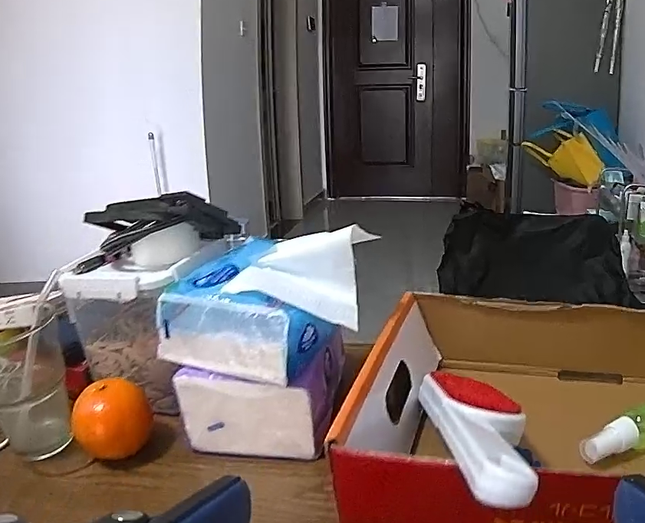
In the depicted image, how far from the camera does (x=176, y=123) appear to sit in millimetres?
2590

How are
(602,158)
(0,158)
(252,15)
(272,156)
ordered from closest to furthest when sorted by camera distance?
(602,158), (0,158), (252,15), (272,156)

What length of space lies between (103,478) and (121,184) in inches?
100.52

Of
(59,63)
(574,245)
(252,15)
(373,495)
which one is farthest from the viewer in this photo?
(252,15)

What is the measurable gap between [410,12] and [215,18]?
2138mm

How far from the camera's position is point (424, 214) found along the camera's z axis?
4.009 m

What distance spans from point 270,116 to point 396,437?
135.07 inches

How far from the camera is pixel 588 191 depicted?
227.9 centimetres

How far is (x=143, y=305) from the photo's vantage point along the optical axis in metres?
0.415

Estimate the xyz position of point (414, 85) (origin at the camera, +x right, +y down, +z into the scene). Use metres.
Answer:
(0.680, -1.410, 4.373)

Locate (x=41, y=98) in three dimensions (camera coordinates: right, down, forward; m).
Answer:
(-1.496, -0.879, 2.669)

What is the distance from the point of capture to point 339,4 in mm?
4295

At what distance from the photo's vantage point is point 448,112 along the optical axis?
4374 millimetres

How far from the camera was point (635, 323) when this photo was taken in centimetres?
42.0

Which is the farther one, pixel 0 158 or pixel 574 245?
pixel 0 158

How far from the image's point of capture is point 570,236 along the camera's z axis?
4.543ft

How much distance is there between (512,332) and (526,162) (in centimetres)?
248.4

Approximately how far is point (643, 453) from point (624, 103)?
8.489ft

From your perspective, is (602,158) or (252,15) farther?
(252,15)

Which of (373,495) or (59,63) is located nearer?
(373,495)

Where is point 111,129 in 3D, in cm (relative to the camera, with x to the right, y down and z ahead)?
(-105.0, -66.4, 264.6)

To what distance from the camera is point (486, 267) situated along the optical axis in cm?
141.9

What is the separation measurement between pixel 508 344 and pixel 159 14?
2521mm
